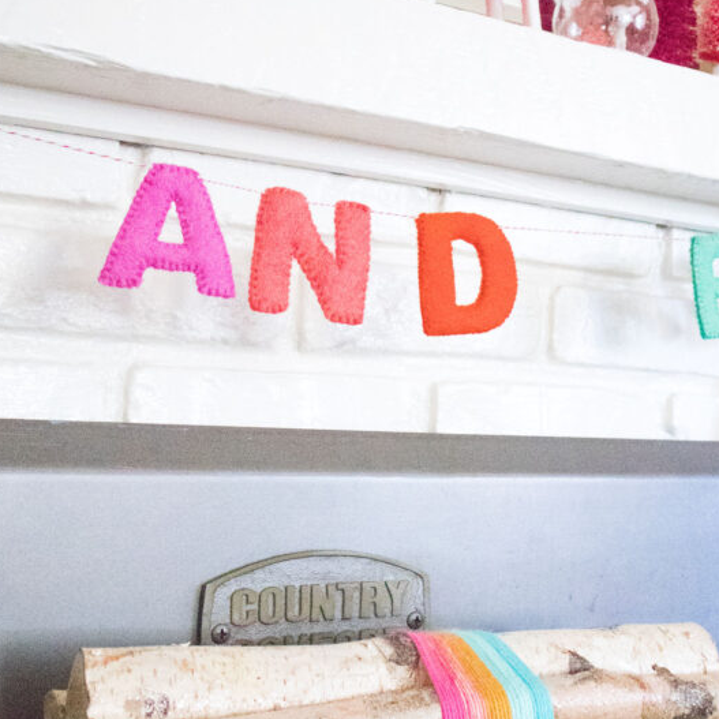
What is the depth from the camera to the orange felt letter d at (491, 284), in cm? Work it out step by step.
Edge pixels: (464, 212), (464, 336)
Real size parallel to the image plane ≈ 8.7 cm
Size in the image = 336 - 212 = 124 px
Focal length ≈ 1020 px
Distance = focal length * real size / size in the image = 1020 * 8.7 / 124 = 71.6 cm
